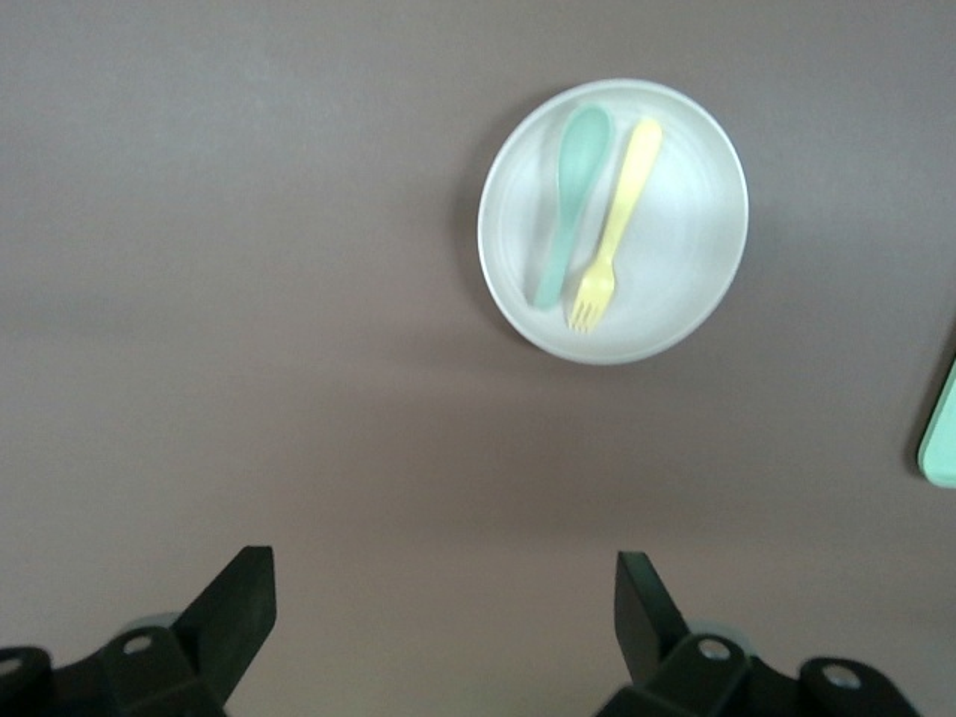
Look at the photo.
Is a small rightward camera yaw a good way to centre the plate at pixel (684, 238)?
yes
Is the pixel column number of the plate at pixel (684, 238) lower than that of the image's centre column?
no
